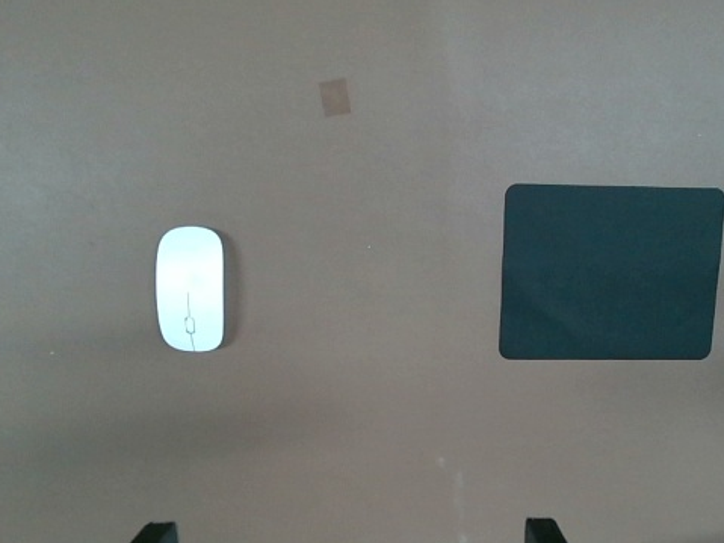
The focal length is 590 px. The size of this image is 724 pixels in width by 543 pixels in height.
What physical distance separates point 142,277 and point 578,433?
436mm

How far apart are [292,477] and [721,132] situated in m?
0.513

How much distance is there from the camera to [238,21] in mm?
515

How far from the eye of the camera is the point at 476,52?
20.33 inches

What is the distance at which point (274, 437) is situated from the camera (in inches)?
21.84

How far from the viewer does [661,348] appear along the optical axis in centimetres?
54.4

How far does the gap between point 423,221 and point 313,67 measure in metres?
0.164

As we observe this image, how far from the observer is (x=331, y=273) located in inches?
21.18

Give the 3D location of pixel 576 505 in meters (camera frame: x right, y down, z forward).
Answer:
(0.215, 0.234, 0.560)

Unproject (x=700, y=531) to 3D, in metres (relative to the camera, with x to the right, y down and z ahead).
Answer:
(0.347, 0.266, 0.563)

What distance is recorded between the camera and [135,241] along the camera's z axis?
53.6 cm

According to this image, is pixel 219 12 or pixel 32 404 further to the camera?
pixel 32 404

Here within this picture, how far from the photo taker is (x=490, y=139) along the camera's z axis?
0.524m

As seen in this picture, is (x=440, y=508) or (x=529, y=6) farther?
(x=440, y=508)

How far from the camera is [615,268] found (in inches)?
21.08

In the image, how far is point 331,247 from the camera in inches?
21.08

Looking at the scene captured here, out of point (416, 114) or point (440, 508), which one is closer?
point (416, 114)

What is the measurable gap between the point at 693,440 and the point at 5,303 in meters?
0.666

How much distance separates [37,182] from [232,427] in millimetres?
278

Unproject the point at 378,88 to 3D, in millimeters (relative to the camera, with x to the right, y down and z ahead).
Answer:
(15, -158, 520)

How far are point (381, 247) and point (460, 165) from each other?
10.1cm
